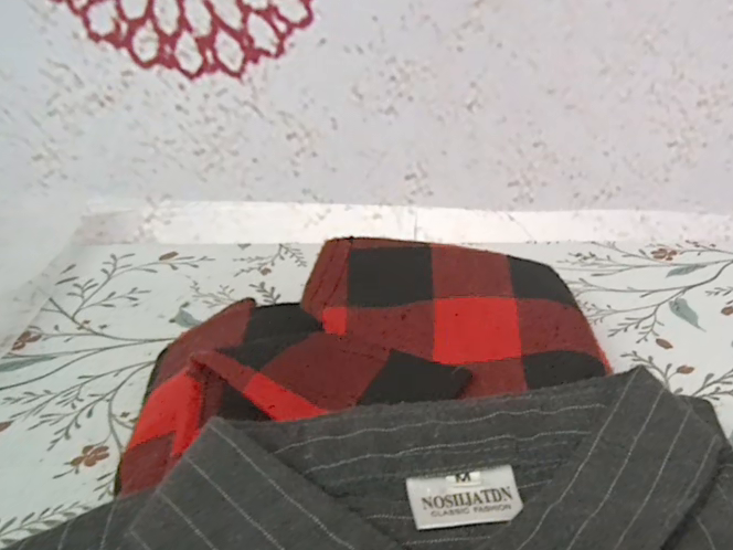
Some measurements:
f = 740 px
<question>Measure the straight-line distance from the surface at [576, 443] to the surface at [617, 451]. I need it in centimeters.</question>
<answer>1.7 centimeters</answer>
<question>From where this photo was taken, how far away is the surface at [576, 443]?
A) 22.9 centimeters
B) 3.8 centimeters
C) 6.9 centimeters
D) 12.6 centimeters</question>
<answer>A</answer>
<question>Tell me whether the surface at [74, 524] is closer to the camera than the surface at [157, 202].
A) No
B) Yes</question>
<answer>B</answer>
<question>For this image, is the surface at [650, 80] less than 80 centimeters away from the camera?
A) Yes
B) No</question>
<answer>A</answer>
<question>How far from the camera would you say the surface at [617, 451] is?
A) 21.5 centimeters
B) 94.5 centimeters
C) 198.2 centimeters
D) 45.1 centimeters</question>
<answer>A</answer>
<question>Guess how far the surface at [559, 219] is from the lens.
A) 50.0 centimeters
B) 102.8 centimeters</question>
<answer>A</answer>
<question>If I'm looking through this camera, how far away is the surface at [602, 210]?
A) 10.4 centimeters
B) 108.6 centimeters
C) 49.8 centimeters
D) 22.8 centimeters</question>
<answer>C</answer>
